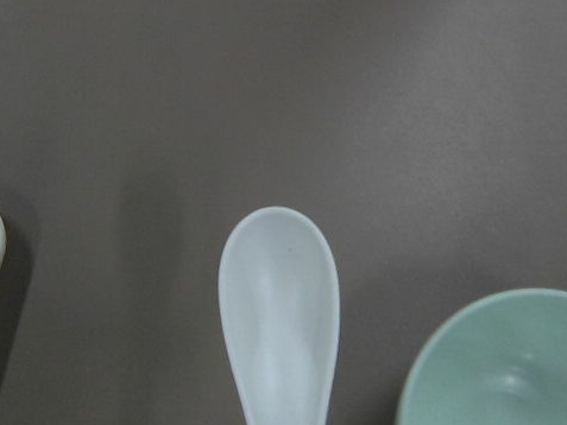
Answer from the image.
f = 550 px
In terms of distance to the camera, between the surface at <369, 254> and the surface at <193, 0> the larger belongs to the surface at <193, 0>.
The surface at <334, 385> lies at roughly 28 cm from the camera.
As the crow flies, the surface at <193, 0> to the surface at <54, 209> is 17 cm.
